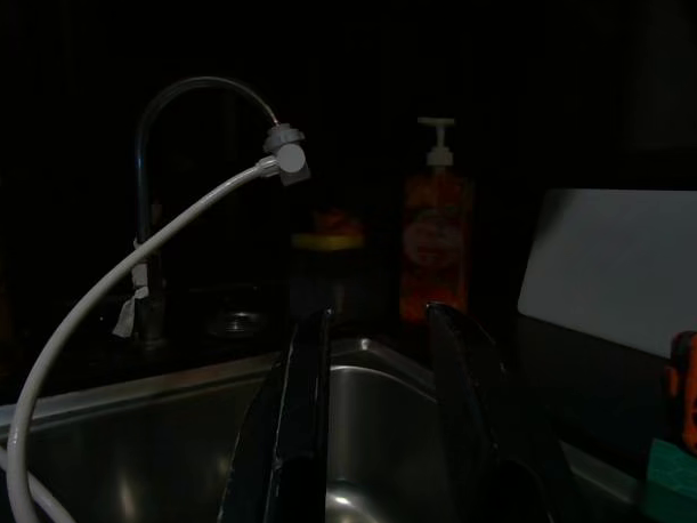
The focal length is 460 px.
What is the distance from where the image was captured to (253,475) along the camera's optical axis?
0.207ft

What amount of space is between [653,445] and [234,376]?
1.343ft

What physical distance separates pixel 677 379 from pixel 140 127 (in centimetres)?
53.6

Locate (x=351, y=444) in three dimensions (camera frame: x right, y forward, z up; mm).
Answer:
(4, 571, -226)

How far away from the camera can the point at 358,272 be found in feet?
2.145

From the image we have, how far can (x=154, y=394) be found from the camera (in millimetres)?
497

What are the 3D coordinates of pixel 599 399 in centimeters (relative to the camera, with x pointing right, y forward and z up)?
(24.2, 44.4, -13.2)

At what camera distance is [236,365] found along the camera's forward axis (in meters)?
0.546

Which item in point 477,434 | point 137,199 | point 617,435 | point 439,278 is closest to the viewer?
point 477,434

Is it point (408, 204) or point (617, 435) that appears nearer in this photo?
point (617, 435)

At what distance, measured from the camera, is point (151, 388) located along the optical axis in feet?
1.637

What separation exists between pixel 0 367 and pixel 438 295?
504 mm

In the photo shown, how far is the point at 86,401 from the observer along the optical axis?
0.467 meters

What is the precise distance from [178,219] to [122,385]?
20.1 cm

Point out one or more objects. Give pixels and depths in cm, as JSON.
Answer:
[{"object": "soap bottle", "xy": [437, 252], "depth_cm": 61.1}]

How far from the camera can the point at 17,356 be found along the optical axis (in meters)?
0.481

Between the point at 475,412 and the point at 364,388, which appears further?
the point at 364,388

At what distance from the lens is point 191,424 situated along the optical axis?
50.8 centimetres
